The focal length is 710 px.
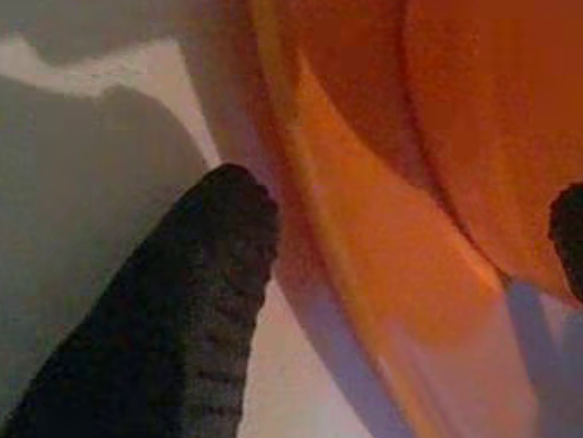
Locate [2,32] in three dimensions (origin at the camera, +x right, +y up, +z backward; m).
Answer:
(-0.036, 0.023, -0.089)

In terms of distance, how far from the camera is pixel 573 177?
0.11 metres

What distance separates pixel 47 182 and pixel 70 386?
0.101 feet

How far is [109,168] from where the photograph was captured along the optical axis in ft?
0.31

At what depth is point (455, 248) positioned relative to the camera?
0.513ft

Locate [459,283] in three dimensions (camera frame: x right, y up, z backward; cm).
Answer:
(3.7, -1.4, -15.2)

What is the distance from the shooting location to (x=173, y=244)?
81 millimetres

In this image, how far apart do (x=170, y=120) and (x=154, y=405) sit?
0.167ft

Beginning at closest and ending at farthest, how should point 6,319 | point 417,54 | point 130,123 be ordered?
1. point 6,319
2. point 130,123
3. point 417,54

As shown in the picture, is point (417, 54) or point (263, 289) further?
point (417, 54)

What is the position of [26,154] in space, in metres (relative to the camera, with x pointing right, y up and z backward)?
(-0.031, 0.008, -0.087)

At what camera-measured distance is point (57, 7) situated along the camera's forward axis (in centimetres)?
9.6

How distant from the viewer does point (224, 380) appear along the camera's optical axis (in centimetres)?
7.9

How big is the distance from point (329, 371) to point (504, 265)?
6.2 cm

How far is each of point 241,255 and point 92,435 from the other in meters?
0.03

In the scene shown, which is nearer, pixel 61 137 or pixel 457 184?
pixel 61 137

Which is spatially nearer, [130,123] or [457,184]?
[130,123]

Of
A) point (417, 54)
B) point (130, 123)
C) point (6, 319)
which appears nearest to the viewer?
point (6, 319)

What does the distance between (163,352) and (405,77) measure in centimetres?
10.6

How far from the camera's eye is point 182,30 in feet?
0.36

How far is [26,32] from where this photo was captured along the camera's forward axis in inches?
3.61

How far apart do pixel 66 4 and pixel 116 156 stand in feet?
0.07

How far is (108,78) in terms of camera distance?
0.10 m
